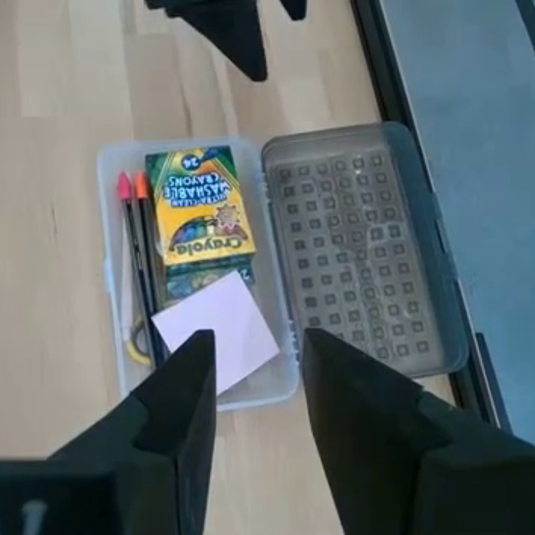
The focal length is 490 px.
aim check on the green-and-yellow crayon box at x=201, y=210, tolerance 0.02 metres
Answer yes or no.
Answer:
No.
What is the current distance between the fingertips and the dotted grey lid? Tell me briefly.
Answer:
Close to 0.339 metres.
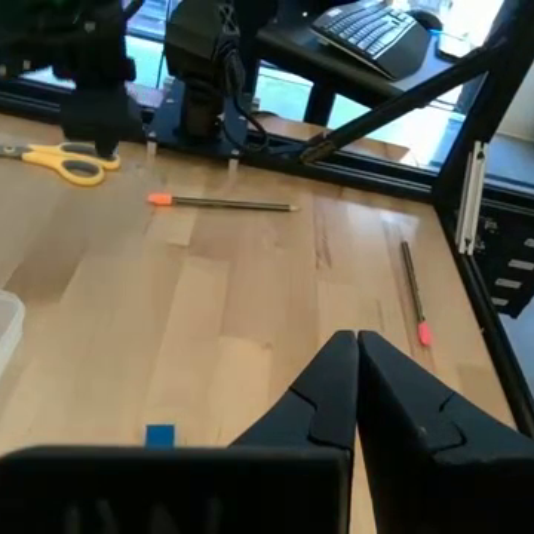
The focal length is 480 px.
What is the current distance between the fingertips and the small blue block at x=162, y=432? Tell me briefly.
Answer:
Close to 0.292 metres.
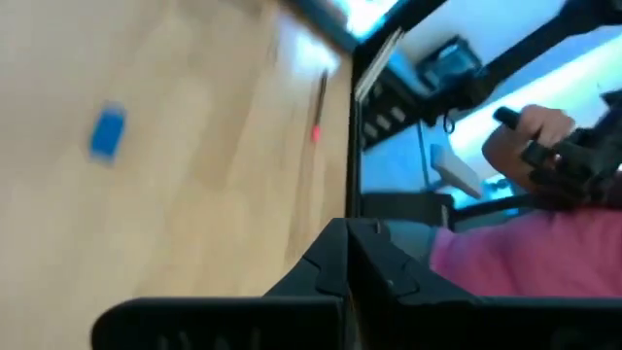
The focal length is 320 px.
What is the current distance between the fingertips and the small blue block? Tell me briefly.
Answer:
Close to 0.293 metres.
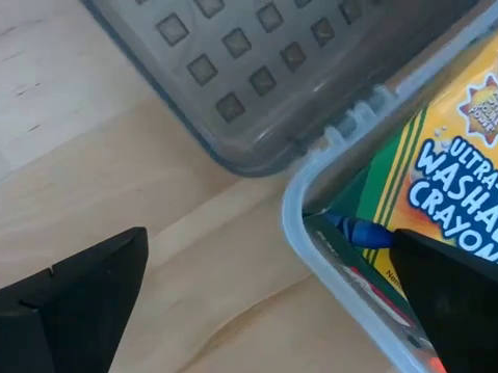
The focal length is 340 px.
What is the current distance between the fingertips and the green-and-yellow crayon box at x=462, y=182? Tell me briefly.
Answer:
Close to 0.066 metres.
